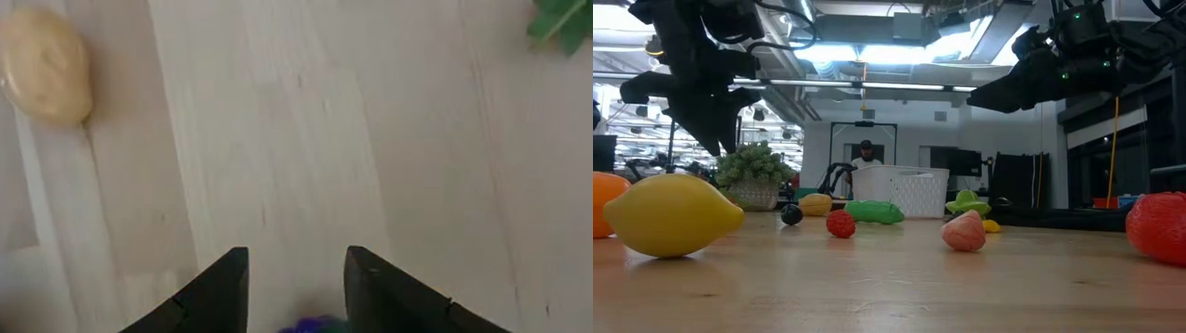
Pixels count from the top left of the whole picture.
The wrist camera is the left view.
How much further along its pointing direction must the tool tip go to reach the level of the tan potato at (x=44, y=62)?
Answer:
The tan potato at (x=44, y=62): 0.107m.
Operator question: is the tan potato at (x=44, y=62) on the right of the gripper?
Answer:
No.
